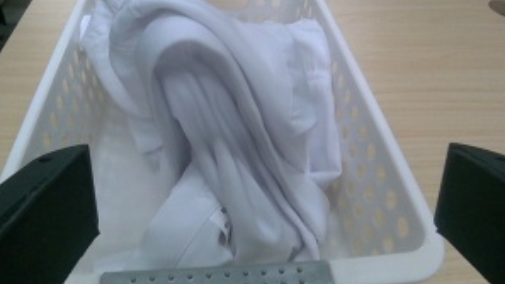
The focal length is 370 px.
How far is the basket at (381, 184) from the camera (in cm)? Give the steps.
Real span ≈ 17.5 cm
Edge pixels: (12, 150), (387, 124)
Apparent span = √((387 - 12)² + (150 - 124)²) = 376 px
Depth = focal length × real span / apparent span = 370 × 17.5 / 376 = 17.2 cm
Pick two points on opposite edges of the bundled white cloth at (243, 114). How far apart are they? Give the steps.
Real span ≈ 12.6 cm
Edge pixels: (130, 127), (331, 105)
Apparent span = √((331 - 130)² + (127 - 105)²) = 202 px
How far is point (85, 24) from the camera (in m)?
0.239
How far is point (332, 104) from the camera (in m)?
0.229
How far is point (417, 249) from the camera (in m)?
0.146
